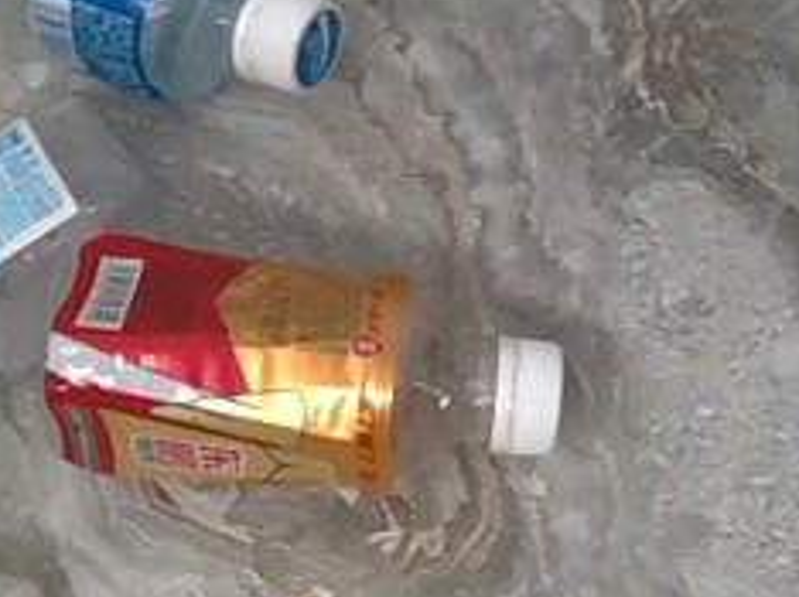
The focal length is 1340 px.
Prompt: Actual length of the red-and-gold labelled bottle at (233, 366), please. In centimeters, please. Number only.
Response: 12.9

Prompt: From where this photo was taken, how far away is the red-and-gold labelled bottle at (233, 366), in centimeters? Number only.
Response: 33.2

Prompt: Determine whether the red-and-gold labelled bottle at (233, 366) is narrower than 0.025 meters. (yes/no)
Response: no

